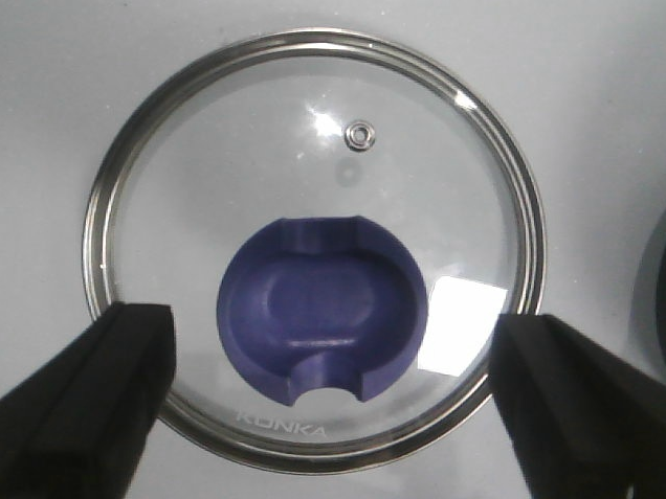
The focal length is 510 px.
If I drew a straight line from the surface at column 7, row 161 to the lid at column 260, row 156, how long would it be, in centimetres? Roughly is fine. About 9 centimetres, straight-line.
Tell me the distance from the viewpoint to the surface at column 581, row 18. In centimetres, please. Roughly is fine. Approximately 19 centimetres.
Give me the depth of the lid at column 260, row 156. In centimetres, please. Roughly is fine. Approximately 20 centimetres.
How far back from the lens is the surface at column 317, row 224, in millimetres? I'd say 146 millimetres.
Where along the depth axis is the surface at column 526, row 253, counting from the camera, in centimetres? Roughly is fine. 21 centimetres.
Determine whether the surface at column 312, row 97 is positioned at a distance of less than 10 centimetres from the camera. no
